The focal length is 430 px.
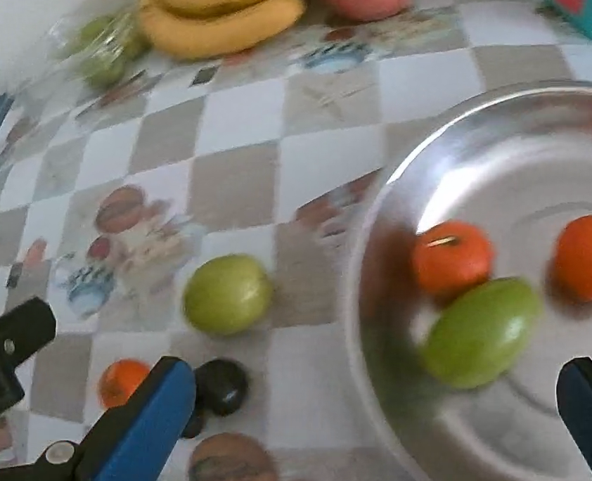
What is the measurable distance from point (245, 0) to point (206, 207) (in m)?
0.171

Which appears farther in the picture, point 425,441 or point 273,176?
point 273,176

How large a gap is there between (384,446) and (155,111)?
0.998 feet

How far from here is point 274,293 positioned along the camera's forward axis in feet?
0.743

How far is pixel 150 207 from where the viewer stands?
0.949 feet

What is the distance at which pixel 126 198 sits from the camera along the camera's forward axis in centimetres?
30.3

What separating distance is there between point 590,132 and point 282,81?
20.8 cm

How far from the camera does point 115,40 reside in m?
0.350

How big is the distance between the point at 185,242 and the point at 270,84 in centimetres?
12.8

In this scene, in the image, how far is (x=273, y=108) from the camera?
286mm

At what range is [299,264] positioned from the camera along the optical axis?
0.229 m

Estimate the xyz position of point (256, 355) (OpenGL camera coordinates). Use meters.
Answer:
(-0.021, -0.058, -0.215)

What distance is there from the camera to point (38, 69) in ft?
1.469

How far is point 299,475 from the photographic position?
180 mm

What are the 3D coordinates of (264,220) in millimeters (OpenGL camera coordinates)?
(-19, 11, -249)

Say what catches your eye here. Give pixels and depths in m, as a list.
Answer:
- round silver metal plate (578, 147): 0.194 m

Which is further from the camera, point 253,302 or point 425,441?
point 253,302
